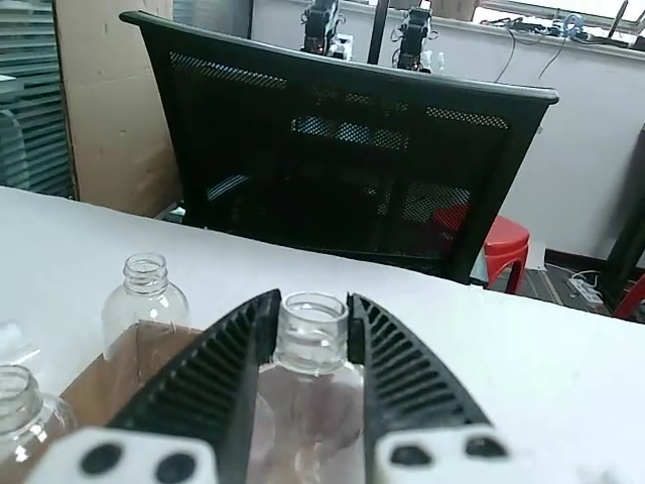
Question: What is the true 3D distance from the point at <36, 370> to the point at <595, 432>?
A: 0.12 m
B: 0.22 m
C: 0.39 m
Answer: C: 0.39 m

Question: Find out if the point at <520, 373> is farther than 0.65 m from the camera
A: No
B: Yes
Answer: A: No

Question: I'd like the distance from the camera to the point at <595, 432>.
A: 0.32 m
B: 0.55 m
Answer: A: 0.32 m

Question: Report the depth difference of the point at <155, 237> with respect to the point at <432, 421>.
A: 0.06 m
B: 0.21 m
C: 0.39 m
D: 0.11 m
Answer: C: 0.39 m

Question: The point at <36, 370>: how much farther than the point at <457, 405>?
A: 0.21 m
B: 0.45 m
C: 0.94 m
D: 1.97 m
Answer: A: 0.21 m

